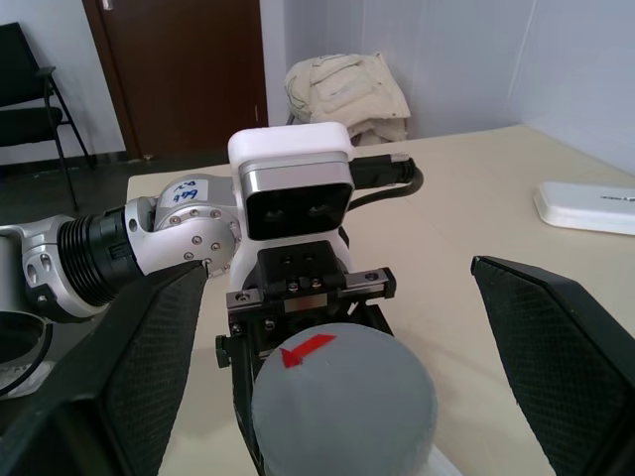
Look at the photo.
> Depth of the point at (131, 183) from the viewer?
~55.1 cm
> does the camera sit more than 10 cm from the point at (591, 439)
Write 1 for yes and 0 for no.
0
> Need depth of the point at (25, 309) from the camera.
~23.0 cm
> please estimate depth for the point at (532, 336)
~7.7 cm
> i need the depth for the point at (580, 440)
~6.4 cm
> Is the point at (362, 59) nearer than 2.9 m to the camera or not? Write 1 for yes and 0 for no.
1
